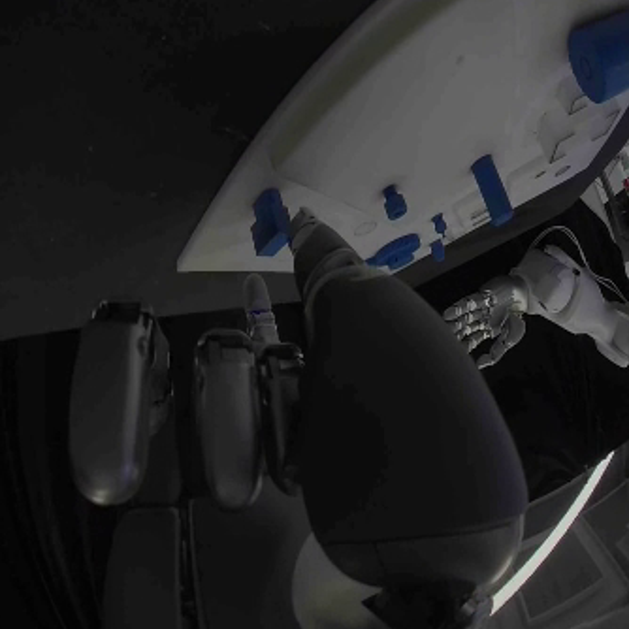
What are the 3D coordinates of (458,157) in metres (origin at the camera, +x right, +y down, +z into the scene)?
(0.090, -0.079, 0.132)

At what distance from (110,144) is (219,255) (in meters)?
0.11

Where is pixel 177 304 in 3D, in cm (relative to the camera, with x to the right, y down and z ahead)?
(-14.1, -0.9, 23.9)

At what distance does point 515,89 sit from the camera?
0.08 m

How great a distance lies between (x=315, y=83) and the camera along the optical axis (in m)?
0.08

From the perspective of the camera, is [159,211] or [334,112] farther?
[159,211]

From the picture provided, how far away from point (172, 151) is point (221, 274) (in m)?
0.13

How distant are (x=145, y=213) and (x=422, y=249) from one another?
1.206 feet

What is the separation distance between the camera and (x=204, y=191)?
124mm

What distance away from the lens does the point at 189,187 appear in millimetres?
116

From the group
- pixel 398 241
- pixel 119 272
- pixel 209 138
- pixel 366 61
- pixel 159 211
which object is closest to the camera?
pixel 366 61

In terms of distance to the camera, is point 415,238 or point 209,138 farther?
point 415,238

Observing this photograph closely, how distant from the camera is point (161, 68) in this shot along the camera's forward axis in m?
0.06

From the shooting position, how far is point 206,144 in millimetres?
98

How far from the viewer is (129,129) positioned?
73 mm

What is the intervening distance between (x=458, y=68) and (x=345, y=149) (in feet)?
0.18

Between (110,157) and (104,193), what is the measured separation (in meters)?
0.02

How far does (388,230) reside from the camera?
0.822 feet

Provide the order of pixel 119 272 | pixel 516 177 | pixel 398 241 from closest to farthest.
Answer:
pixel 119 272 < pixel 516 177 < pixel 398 241

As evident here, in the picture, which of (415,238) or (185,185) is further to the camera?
(415,238)

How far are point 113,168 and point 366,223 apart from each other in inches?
7.47

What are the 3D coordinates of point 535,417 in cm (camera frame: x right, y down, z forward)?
(102.8, 38.1, 86.8)

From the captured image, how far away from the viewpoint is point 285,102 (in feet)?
0.30
